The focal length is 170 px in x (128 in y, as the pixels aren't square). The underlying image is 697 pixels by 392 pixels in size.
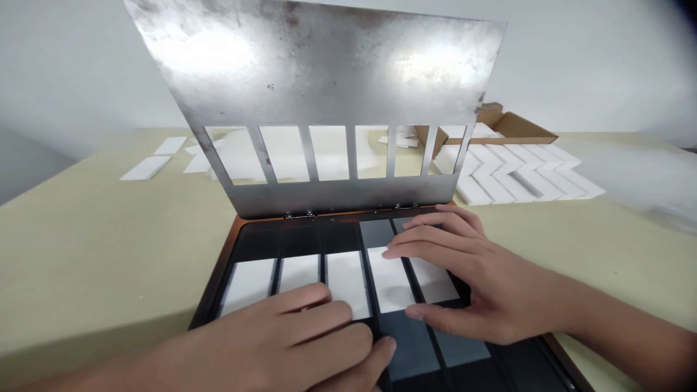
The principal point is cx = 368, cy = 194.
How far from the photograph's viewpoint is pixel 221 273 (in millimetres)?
175

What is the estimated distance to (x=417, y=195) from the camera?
23.8 centimetres

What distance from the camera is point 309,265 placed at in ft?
0.608

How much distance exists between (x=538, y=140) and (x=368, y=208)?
0.409m

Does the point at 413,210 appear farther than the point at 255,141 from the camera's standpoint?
Yes

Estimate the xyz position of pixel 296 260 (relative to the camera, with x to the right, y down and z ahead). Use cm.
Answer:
(-7.8, 9.5, 18.8)

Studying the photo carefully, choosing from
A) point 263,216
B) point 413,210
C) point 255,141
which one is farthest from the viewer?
point 413,210

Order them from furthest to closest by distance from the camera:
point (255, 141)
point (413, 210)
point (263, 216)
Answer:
1. point (413, 210)
2. point (263, 216)
3. point (255, 141)

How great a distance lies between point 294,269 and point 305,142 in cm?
17.6

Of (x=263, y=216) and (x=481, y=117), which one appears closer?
(x=263, y=216)

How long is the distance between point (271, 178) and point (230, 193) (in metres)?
0.052

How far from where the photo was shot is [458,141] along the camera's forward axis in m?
0.338

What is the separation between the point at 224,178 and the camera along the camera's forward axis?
0.183 meters

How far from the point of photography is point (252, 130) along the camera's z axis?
6.40 inches

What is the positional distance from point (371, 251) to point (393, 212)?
78mm

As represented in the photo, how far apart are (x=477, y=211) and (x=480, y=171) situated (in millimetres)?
118

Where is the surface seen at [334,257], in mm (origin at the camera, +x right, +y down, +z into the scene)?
(-37, 93, 193)

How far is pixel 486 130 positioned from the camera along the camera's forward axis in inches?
17.22

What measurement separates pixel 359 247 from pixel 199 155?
0.377 meters

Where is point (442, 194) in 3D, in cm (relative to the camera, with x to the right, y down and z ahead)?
(10.7, -0.2, 24.5)

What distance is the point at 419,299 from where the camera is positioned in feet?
0.555

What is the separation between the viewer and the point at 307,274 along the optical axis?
0.586 feet

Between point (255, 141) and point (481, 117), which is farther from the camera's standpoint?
point (481, 117)
